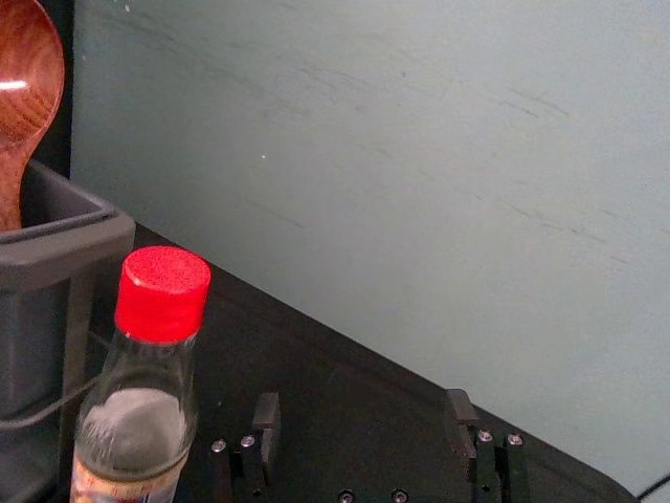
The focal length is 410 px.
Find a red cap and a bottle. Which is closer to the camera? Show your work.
Red cap: at (163, 283), depth ≈ 13.2 cm
Bottle: at (136, 423), depth ≈ 15.4 cm
Depths: 13.2 < 15.4
Answer: red cap
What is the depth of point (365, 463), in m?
0.310
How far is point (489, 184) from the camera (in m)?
0.616
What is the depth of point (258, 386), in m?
0.336
